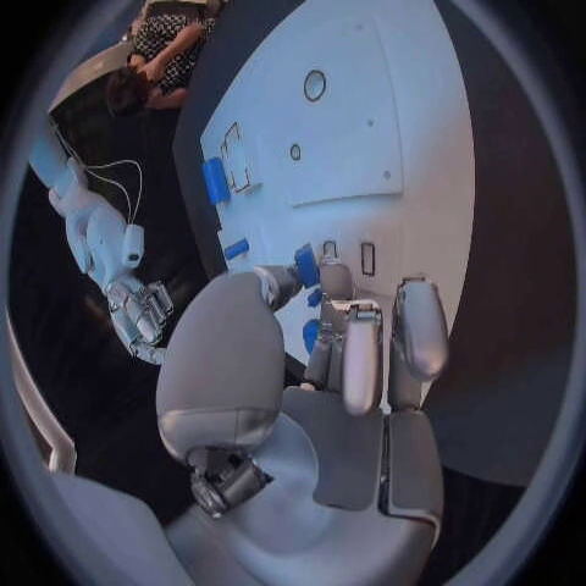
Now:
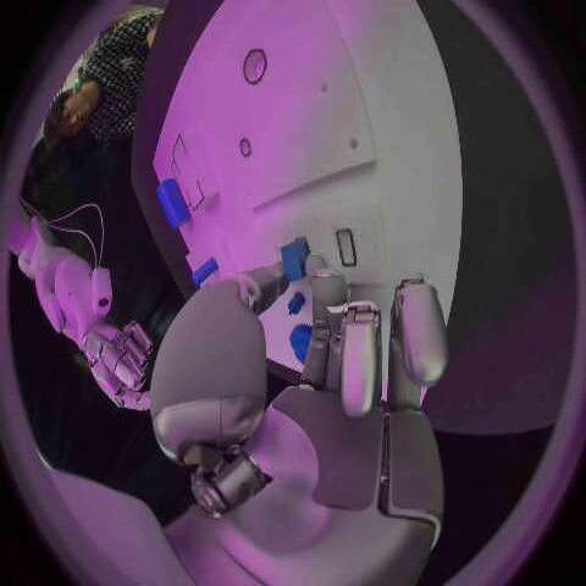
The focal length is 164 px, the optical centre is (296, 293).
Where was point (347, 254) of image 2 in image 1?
[367, 264]
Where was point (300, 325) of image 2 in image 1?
[313, 319]
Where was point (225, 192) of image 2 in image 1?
[268, 184]
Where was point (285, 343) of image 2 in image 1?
[298, 333]
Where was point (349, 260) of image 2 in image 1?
[368, 270]
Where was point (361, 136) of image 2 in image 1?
[394, 170]
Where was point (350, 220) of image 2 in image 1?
[375, 236]
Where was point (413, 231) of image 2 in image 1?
[425, 258]
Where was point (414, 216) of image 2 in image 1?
[427, 246]
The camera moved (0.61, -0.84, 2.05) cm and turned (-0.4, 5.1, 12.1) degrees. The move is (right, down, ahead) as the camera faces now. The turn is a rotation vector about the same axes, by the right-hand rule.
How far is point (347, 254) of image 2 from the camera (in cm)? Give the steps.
Match in image 1: (367, 264)
Lens distortion: too large to triangulate
Estimated depth ≈ 11.4 cm
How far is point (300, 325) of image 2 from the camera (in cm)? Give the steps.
Match in image 1: (313, 319)
Lens distortion: too large to triangulate
Estimated depth ≈ 19.8 cm
